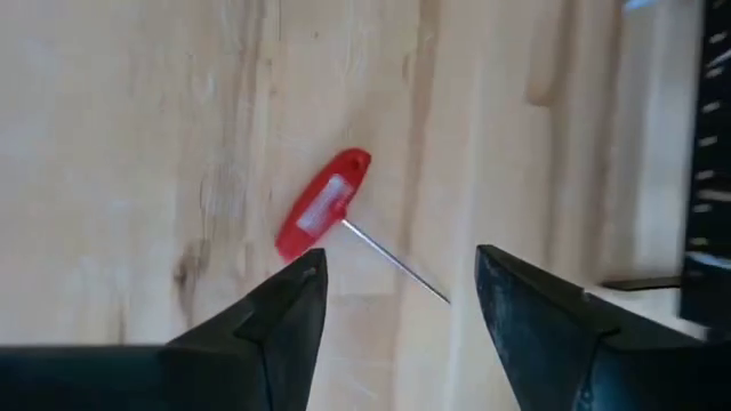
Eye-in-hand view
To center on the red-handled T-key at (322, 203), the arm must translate left.
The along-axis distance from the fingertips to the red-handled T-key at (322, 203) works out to 10 cm.
